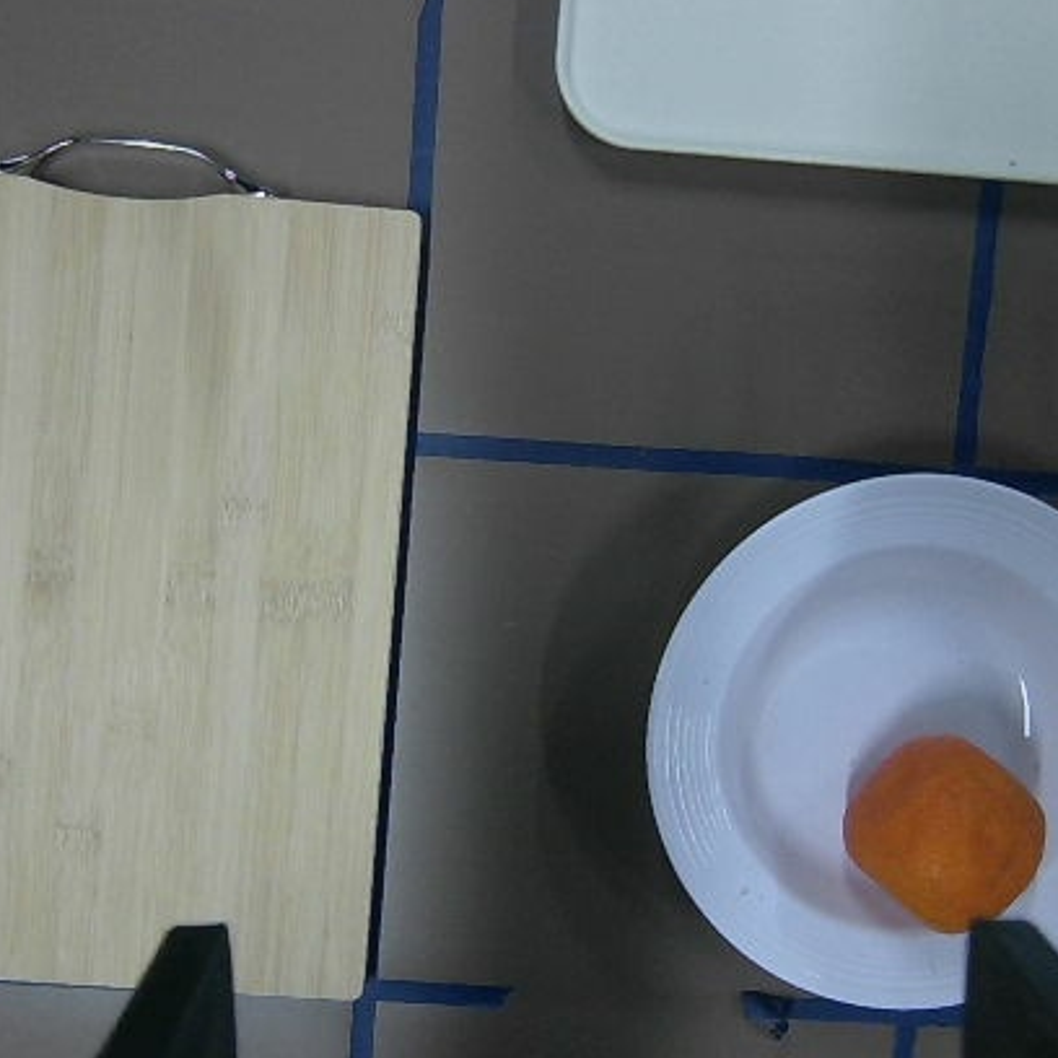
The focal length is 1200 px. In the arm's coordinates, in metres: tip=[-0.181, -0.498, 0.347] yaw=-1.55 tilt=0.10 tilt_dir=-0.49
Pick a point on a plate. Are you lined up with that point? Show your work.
Plate: pixel (906, 608)
Where the gripper would land: (491, 634)
Gap right in the picture ≈ 0.177 m
Gap up in the picture ≈ 0.008 m
Picture right, in the arm's axes = (cos(yaw), sin(yaw)) = (cos(-1.55), sin(-1.55)) = (0.021, -1.000)
Picture up, in the arm's axes = (-sin(yaw), cos(yaw)) = (1.000, 0.021)
Move = gap right × picture right + gap up × picture up = 0.177 × (0.021, -1.000) + 0.008 × (1.000, 0.021) = (0.012, -0.177) m
Target = tip + move = (-0.181, -0.498) + (0.012, -0.177) = (-0.169, -0.675) m
Length of the move = √(0.012² + (-0.177)²) = 0.177 m
Lined up (within 0.02 m)? 0.177 ≥ 0.02, so no
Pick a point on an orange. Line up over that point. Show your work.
Orange: pixel (945, 828)
Where the gripper would land: (491, 634)
Gap right in the picture ≈ 0.170 m
Gap up in the picture ≈ -0.072 m
Picture right, in the arm's axes = (cos(yaw), sin(yaw)) = (cos(-1.55), sin(-1.55)) = (0.021, -1.000)
Picture up, in the arm's axes = (-sin(yaw), cos(yaw)) = (1.000, 0.021)
Move = gap right × picture right + gap up × picture up = 0.170 × (0.021, -1.000) + (-0.072) × (1.000, 0.021) = (-0.068, -0.172) m
Target = tip + move = (-0.181, -0.498) + (-0.068, -0.172) = (-0.249, -0.670) m
Length of the move = √((-0.068)² + (-0.172)²) = 0.185 m
Already lined up (within 0.02 m)? 0.185 ≥ 0.02, so no
